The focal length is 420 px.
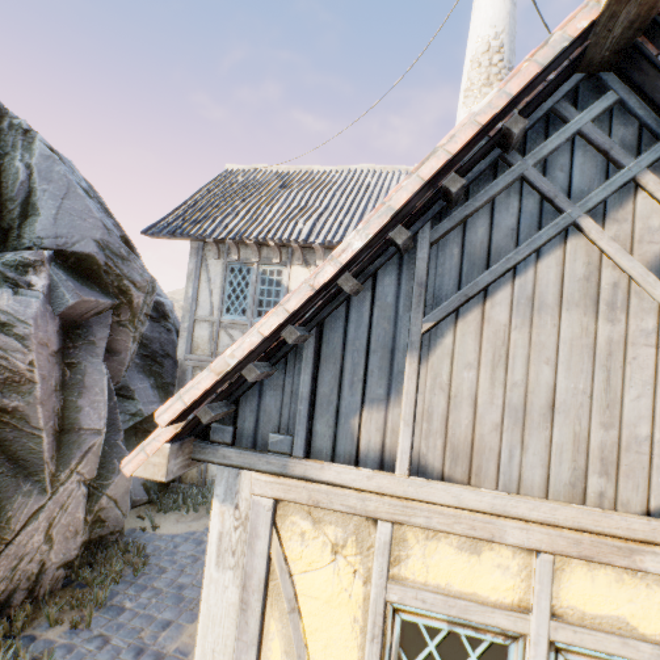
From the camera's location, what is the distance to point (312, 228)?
9.24 metres

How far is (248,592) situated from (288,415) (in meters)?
1.09

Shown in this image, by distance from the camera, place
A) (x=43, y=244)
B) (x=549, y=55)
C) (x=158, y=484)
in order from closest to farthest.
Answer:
(x=549, y=55)
(x=43, y=244)
(x=158, y=484)

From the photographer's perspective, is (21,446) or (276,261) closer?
(21,446)

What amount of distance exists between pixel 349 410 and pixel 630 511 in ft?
5.22

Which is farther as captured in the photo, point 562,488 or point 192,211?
point 192,211

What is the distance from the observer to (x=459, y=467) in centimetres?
245

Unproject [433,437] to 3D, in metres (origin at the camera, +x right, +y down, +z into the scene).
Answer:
(0.61, 0.63, 2.49)

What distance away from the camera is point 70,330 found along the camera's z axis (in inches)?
260

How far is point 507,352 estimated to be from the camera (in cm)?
240

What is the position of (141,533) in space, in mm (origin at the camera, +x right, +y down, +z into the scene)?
(-3400, 3652, 7836)

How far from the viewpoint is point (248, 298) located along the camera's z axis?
971 cm

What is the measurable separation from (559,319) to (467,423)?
2.58ft

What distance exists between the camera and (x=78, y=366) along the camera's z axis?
6.47m

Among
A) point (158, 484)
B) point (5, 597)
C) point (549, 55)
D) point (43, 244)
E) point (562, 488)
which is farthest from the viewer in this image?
point (158, 484)

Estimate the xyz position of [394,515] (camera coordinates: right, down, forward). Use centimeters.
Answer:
(37, 106, 245)

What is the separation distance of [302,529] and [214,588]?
0.71m

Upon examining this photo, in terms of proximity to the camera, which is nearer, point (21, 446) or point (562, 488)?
point (562, 488)

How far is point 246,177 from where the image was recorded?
481 inches

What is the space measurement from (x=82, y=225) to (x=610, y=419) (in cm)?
731

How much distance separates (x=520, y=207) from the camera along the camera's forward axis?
7.90 feet

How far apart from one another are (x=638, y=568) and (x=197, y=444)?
256cm

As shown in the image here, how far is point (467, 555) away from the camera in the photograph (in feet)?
7.87
